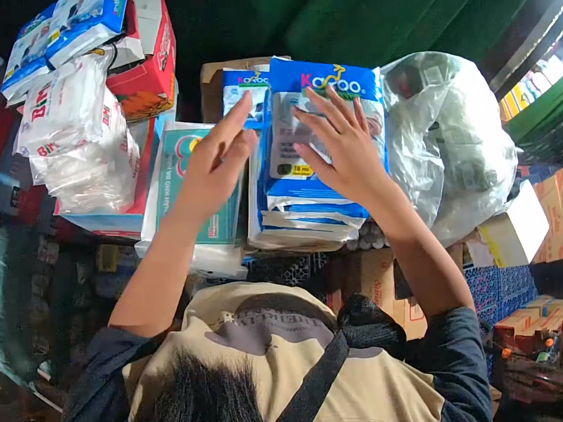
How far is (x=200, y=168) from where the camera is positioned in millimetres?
292

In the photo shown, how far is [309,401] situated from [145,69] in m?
0.612

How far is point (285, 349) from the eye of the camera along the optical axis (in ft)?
0.870

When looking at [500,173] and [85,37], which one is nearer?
[85,37]

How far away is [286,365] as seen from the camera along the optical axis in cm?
23.7

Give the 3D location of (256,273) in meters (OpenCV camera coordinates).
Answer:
(-0.117, 0.304, 1.373)

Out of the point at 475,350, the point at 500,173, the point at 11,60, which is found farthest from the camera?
the point at 500,173

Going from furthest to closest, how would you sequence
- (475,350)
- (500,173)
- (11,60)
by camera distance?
(500,173) > (11,60) > (475,350)

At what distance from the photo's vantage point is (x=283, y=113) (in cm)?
38.4

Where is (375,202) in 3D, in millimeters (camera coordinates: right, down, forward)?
(116, -10, 343)

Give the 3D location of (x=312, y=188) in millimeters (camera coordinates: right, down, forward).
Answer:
(43, -31, 399)

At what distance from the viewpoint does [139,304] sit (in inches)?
12.39

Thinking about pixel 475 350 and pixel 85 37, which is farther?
pixel 85 37

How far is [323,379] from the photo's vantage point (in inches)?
8.79

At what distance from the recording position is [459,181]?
2.023 feet

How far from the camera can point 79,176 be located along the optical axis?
443 mm

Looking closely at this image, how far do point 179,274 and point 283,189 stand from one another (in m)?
0.181

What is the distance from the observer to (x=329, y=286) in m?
1.277

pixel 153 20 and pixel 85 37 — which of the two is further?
pixel 153 20

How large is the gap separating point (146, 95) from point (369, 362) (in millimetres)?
659

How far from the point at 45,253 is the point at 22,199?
0.214m

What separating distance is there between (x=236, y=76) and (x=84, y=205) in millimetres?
557

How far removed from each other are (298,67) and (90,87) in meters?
0.355
